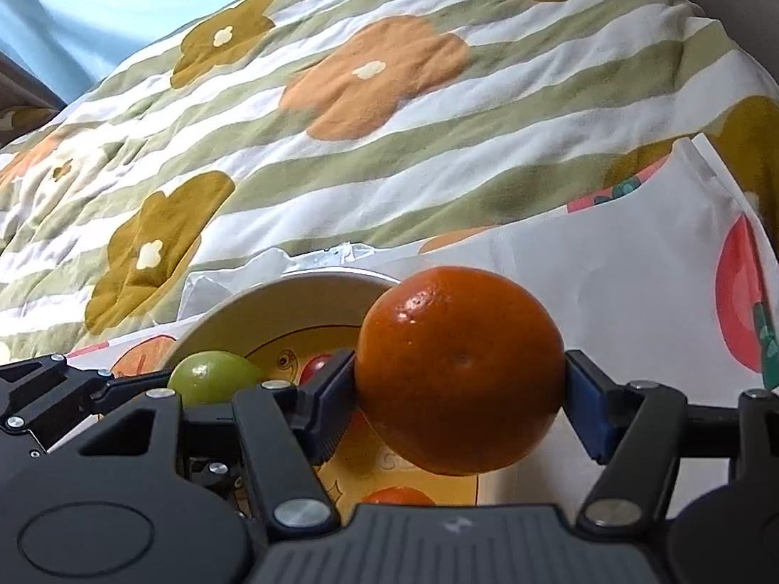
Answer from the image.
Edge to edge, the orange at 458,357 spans 5.1 cm.
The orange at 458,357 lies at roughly 11.7 cm from the camera.
